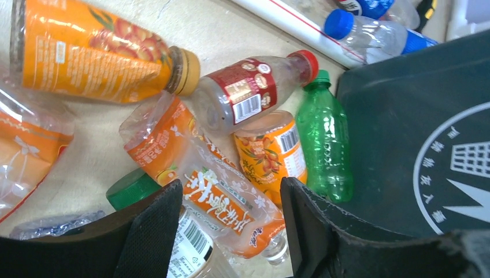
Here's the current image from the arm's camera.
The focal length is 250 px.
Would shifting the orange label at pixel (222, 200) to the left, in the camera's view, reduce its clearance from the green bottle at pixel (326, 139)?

no

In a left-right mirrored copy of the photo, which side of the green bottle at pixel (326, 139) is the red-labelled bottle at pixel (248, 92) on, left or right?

right

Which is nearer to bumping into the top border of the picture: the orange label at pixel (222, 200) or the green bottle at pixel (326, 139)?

the green bottle

